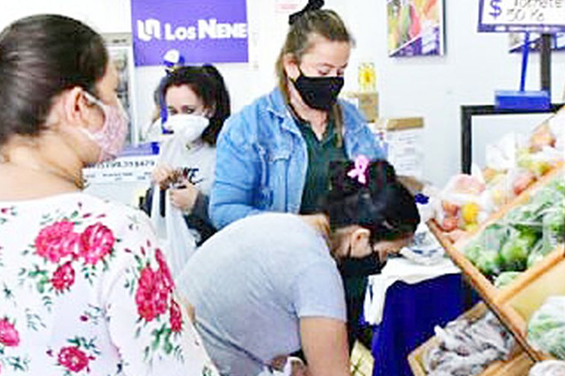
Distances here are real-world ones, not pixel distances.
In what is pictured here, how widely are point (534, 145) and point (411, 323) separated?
1.35m

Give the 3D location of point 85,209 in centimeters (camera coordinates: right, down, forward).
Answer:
(-26, 3, 113)

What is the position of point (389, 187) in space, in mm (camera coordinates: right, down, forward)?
(223, -1, 1803)

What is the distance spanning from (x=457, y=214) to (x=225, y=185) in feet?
2.32

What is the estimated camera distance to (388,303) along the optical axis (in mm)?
3556

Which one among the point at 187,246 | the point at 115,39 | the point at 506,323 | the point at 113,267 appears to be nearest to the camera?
the point at 113,267

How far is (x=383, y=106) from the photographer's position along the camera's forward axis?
10.3 meters

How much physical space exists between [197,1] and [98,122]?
8.51 meters

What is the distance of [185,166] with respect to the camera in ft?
11.6

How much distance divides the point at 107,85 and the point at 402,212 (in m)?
0.72

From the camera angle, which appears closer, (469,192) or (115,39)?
(469,192)

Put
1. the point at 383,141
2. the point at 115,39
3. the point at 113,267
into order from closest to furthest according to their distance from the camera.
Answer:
the point at 113,267
the point at 383,141
the point at 115,39

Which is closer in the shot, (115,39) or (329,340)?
(329,340)

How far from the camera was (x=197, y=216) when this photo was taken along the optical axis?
340cm

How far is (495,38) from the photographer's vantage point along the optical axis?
723 centimetres

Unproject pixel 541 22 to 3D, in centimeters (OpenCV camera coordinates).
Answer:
(85, -54, 287)

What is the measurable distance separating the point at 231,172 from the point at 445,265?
1402 mm

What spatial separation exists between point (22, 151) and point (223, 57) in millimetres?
8535

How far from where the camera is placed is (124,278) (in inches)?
44.1

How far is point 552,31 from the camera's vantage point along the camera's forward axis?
287 cm

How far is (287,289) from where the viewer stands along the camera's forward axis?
172 centimetres

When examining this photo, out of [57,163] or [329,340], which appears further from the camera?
[329,340]

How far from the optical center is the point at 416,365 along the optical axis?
8.64 feet
